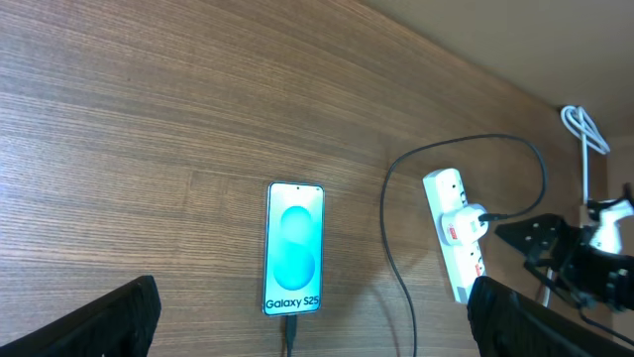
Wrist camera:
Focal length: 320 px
[INFO] the phone located at x=293, y=248 tip-to-tip length: 145 mm
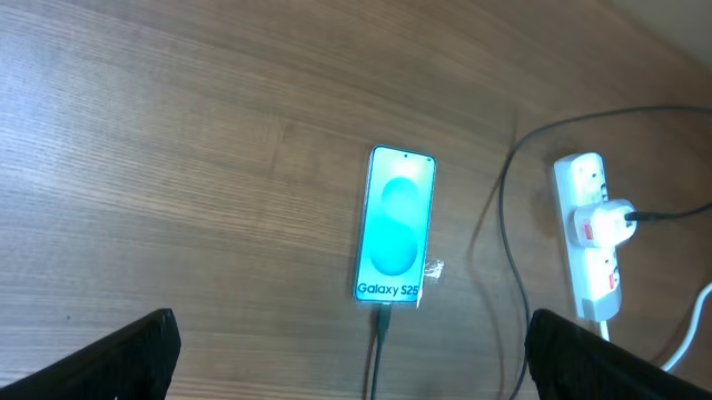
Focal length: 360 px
[INFO] the cyan-screened smartphone located at x=402, y=170 tip-to-tip length: 145 mm
